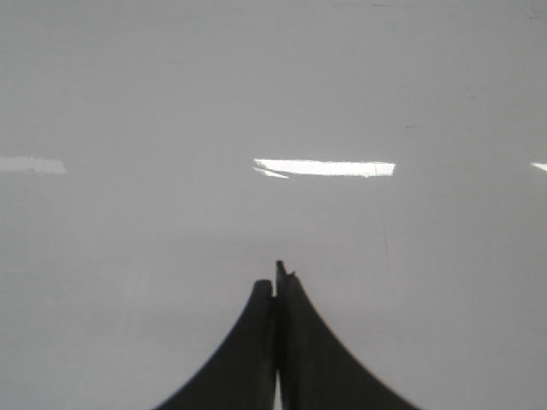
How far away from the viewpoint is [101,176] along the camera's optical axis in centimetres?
35.5

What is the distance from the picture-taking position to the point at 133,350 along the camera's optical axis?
1.154 ft

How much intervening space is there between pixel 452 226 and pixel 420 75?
123mm

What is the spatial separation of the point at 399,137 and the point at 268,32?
0.448 feet

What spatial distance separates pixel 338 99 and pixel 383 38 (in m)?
0.059

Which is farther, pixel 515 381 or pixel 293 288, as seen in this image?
pixel 515 381

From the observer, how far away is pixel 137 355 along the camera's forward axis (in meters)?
0.352

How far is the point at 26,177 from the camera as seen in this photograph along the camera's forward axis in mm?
359

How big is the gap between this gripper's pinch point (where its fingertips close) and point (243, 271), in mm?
233

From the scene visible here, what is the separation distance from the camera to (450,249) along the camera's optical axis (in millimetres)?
334

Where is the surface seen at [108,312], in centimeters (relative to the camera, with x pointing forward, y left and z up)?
(35.4, 13.6, -9.8)

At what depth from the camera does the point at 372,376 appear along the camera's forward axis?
2.70 inches

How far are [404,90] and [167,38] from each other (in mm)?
200

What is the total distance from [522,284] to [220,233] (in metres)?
0.240

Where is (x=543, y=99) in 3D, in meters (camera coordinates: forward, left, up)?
(0.332, -0.213, 0.075)

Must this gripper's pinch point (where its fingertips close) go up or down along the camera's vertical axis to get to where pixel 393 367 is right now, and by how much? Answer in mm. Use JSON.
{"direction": "down", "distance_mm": 105}

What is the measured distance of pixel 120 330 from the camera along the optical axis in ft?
1.157

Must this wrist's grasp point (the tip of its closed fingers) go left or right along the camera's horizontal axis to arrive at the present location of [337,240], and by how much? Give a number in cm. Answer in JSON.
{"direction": "right", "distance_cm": 5.1}

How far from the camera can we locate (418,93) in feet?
1.108

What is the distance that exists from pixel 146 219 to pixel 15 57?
0.585 feet

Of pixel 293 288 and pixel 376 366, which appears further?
pixel 376 366

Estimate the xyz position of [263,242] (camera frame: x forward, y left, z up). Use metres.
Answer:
(0.345, 0.006, -0.039)

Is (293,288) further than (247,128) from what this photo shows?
No

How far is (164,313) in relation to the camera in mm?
350

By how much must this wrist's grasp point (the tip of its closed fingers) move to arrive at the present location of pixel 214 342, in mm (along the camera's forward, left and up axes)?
(231, 49, -89)
